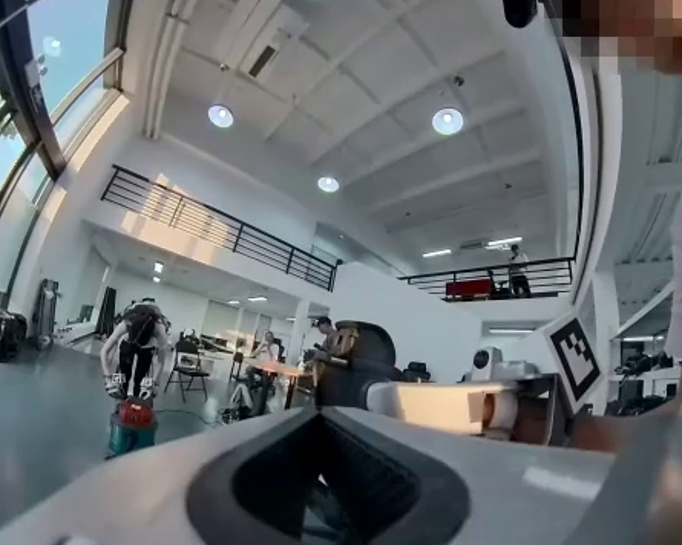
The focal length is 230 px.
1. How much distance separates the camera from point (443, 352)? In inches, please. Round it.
Close to 152 inches.
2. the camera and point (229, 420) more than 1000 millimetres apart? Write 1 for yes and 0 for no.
1
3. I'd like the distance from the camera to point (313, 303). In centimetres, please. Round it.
628 centimetres from the camera.
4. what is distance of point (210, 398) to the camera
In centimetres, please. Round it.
Looks like 281 centimetres.
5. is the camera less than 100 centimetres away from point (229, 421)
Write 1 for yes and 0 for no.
0
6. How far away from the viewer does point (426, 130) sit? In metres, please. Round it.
It's 4.89 metres away.
